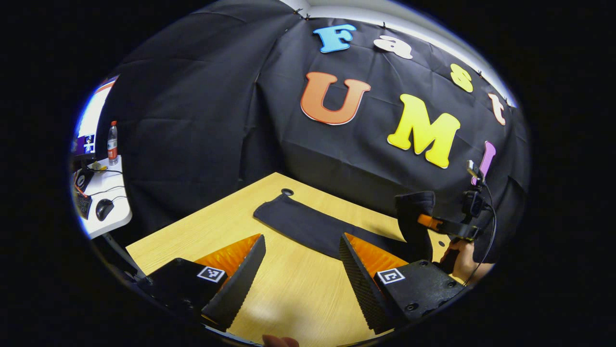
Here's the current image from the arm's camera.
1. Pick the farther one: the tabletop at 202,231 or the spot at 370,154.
spot at 370,154
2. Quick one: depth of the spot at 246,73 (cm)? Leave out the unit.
63.3
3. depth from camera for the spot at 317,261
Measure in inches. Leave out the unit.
12.8
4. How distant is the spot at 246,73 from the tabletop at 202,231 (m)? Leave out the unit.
0.881
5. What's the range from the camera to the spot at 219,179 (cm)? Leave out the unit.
79.0
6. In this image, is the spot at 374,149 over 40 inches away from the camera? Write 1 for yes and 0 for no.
0
